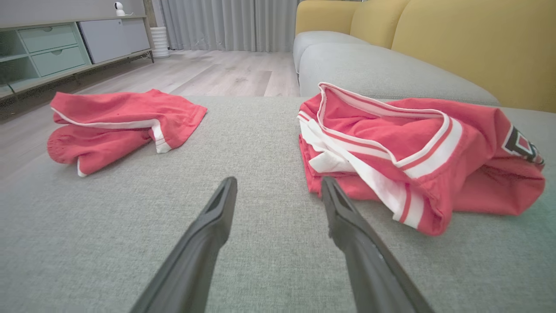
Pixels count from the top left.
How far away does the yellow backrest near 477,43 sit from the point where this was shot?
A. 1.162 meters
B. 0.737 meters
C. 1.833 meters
B
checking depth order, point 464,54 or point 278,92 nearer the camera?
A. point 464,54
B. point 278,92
A
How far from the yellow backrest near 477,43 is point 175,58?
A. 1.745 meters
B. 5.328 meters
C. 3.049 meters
C
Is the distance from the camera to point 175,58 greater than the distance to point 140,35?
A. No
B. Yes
B
